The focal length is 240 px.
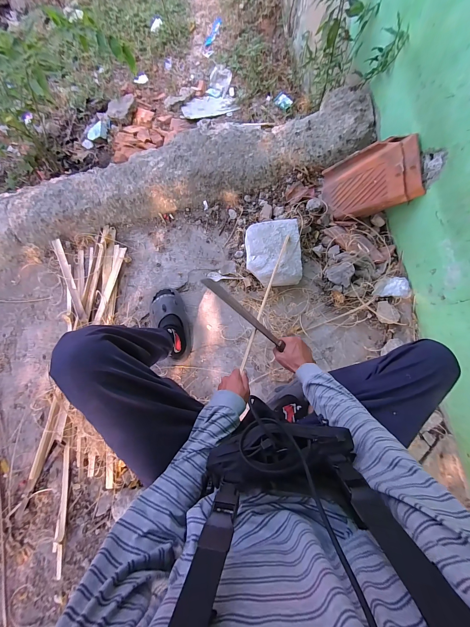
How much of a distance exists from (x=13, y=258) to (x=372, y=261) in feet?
4.69

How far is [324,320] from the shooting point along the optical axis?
3.066 feet

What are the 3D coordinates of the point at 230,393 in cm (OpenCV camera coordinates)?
(-1.0, 17.2, 52.4)

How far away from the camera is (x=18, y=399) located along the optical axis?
3.082 ft

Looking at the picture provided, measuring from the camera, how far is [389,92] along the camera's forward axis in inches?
33.18

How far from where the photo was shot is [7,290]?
1.03 meters

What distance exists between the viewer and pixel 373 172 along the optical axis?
826 millimetres

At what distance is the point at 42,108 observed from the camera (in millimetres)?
1706

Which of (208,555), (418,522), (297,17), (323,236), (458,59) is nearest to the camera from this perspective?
(208,555)

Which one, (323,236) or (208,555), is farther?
(323,236)

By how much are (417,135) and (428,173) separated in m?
0.12

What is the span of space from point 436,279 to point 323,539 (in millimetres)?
778

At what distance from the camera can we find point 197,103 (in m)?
1.66

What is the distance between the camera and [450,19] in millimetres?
607

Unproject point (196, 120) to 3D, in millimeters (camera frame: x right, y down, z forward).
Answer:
(-249, -1262, 1597)

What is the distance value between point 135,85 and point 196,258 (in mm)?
1695

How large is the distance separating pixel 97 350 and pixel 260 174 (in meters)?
0.94

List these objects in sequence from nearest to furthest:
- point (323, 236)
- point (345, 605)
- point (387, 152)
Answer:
point (345, 605) < point (387, 152) < point (323, 236)

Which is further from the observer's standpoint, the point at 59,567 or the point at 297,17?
the point at 297,17

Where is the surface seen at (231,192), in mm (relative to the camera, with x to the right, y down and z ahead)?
(-14, -508, 1025)

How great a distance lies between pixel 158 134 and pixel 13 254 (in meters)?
1.12

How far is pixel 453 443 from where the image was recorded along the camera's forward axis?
78.8 cm

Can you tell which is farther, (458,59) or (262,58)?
(262,58)
